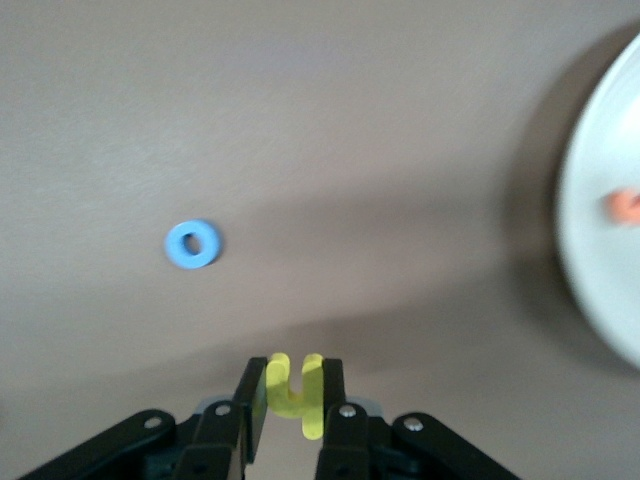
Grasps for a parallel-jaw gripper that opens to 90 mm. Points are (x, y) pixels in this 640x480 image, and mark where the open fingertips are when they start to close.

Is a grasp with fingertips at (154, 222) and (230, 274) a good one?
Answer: Yes

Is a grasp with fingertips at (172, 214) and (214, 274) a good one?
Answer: Yes

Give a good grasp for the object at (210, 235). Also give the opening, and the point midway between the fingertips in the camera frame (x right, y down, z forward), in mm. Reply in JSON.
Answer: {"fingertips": [[173, 203], [217, 280]], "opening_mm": 46, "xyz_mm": [-66, 1, 201]}

